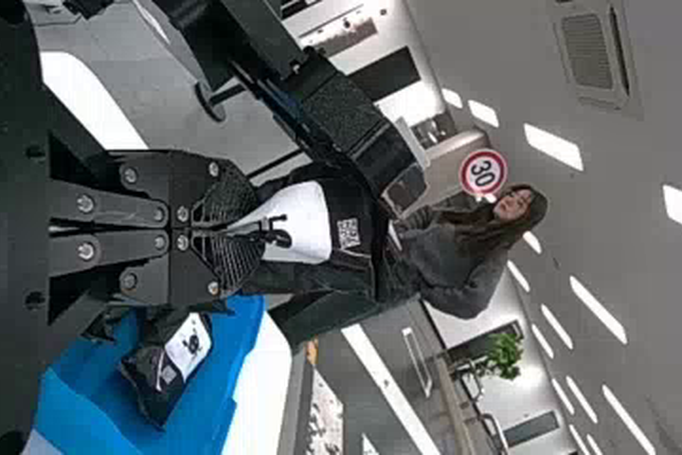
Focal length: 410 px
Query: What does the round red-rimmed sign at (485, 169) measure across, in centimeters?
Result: about 45 cm
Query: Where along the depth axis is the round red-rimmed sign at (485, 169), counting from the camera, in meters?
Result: about 3.89 m
